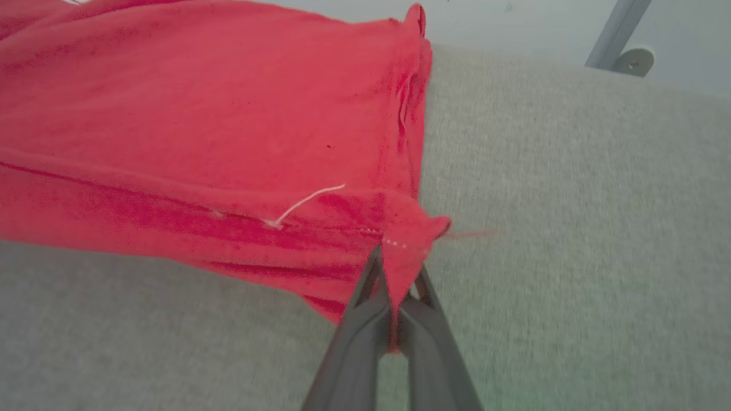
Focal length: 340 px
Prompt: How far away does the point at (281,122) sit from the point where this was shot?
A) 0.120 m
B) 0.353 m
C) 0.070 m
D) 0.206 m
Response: D

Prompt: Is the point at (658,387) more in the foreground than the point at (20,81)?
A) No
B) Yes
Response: B

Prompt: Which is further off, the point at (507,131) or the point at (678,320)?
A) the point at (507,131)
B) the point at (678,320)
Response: A

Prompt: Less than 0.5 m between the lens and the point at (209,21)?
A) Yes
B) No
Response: A

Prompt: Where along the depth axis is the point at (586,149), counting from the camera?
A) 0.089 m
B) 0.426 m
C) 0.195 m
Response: C

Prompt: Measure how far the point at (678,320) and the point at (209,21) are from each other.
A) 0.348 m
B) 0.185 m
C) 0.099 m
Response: A

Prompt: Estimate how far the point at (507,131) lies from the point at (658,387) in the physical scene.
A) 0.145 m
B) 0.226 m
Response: A

